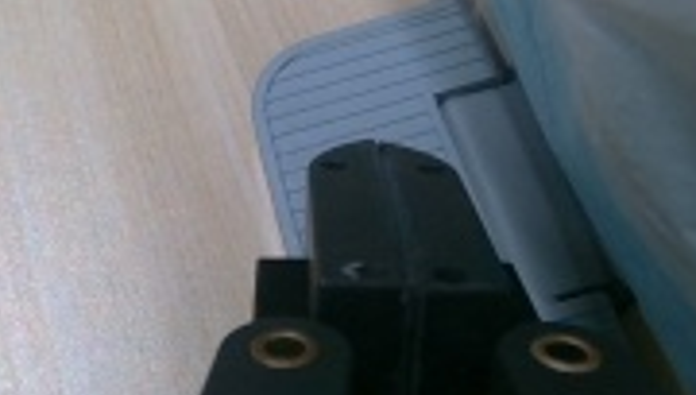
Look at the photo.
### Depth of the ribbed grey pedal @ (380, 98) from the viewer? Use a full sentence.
The ribbed grey pedal @ (380, 98) sits 10.9 cm from the camera.

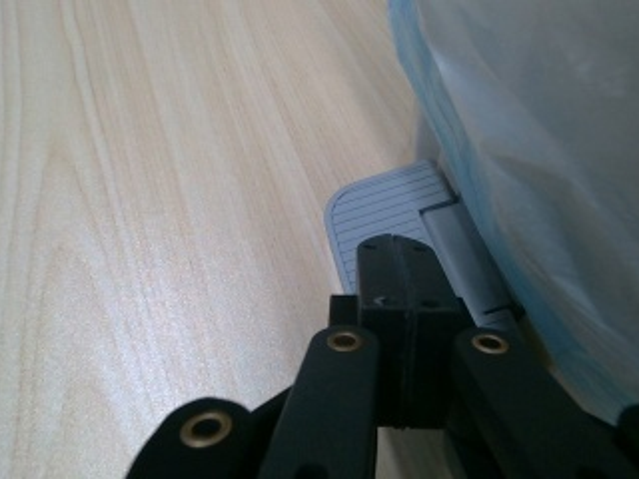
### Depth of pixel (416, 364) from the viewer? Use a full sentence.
Pixel (416, 364) sits 7.4 cm from the camera.

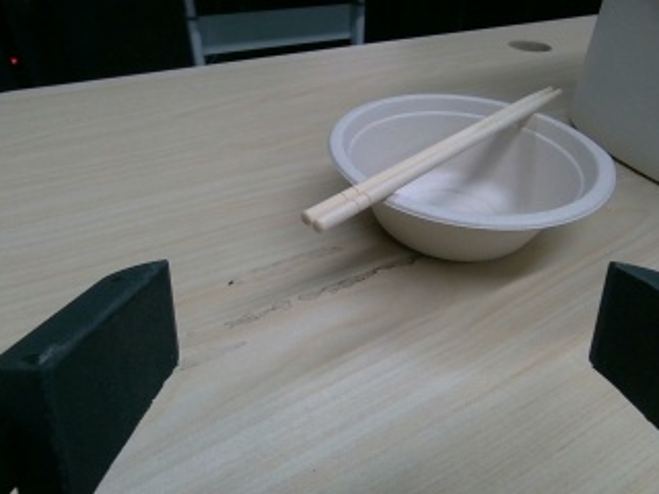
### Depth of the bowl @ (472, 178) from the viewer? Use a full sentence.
The bowl @ (472, 178) sits 26.5 cm from the camera.

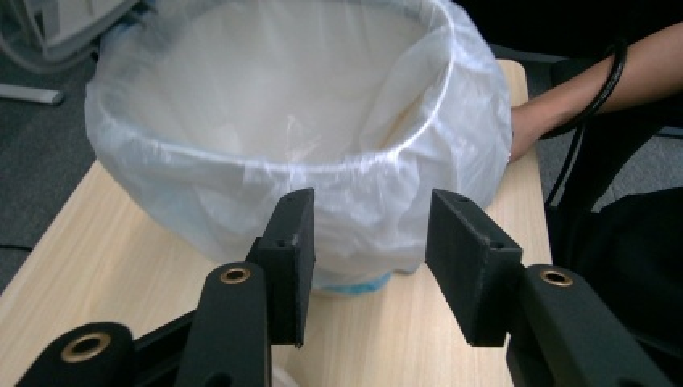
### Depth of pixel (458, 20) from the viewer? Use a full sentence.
Pixel (458, 20) sits 22.1 cm from the camera.

